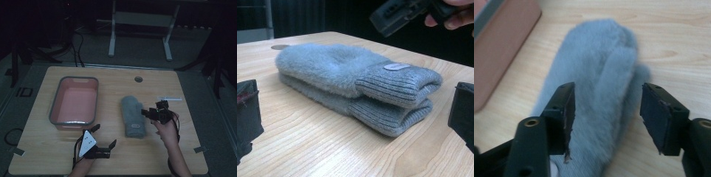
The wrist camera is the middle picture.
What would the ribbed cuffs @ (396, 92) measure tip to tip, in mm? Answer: about 82 mm
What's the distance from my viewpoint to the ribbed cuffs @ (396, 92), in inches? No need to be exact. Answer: about 7 in
